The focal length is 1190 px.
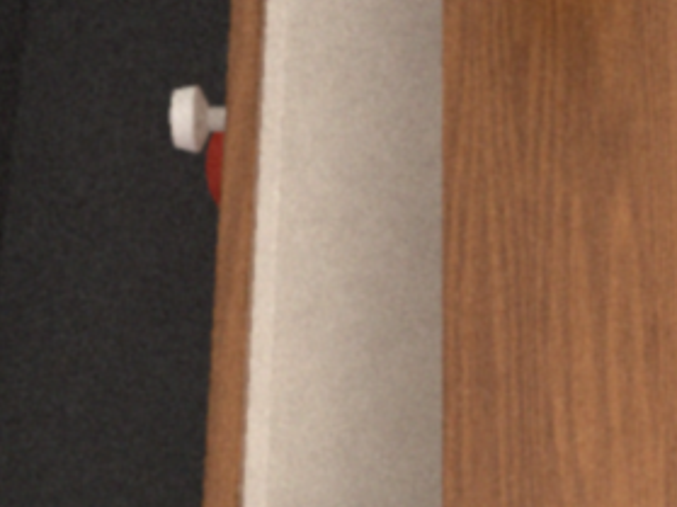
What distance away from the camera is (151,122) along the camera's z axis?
0.692 m

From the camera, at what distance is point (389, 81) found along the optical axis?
1.869 feet

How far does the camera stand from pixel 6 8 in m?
0.680

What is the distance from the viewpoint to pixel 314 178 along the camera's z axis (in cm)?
55.5

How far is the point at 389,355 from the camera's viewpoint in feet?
1.721

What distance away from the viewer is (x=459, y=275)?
0.421m

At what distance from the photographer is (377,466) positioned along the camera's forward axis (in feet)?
1.667
